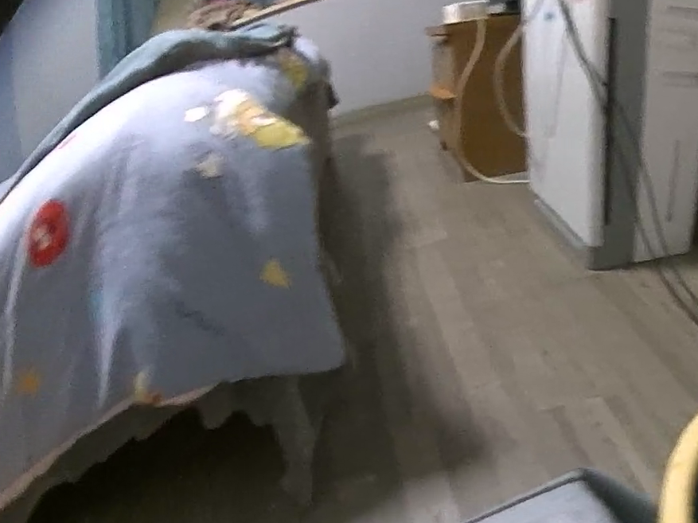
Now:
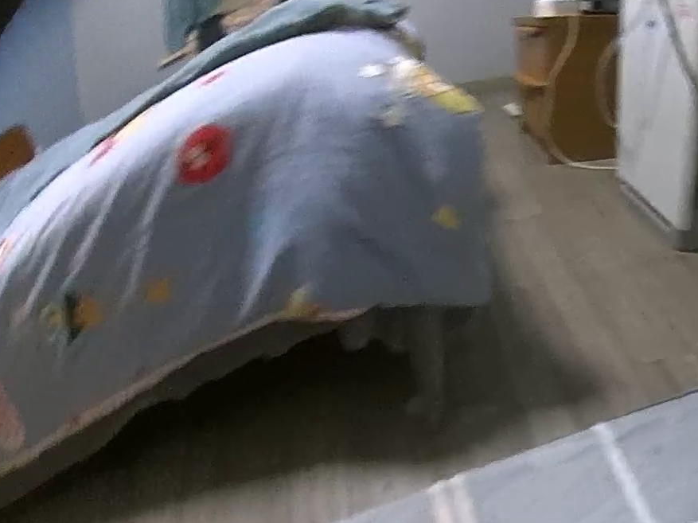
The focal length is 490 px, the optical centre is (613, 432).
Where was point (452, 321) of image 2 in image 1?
[326, 380]
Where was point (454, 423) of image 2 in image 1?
[329, 499]
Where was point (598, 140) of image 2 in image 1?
[512, 151]
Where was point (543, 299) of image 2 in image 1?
[434, 341]
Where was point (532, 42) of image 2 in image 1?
[441, 52]
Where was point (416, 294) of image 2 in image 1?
[257, 366]
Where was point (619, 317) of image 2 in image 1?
[516, 356]
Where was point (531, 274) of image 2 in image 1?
[424, 311]
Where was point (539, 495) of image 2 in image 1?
out of view
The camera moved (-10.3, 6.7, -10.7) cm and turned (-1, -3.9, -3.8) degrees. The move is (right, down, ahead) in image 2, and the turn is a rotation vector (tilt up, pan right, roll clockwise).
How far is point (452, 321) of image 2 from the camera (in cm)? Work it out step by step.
Match in image 1: (326, 380)
Lens distortion: too large to triangulate
Depth ≈ 73.8 cm
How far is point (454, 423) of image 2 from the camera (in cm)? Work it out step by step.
Match in image 1: (329, 499)
Lens distortion: too large to triangulate
Depth ≈ 68.3 cm
